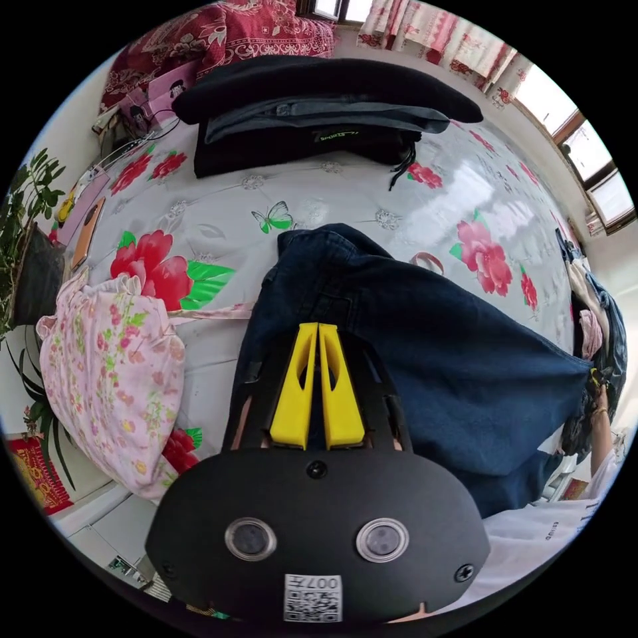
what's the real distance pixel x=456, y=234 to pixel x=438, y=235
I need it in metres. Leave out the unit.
0.056
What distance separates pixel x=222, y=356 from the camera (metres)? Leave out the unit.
0.221
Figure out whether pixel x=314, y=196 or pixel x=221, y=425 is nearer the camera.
pixel x=221, y=425
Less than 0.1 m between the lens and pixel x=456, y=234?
nope
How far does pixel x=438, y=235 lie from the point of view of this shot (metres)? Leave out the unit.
0.280
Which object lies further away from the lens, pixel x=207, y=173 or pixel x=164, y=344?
pixel x=207, y=173
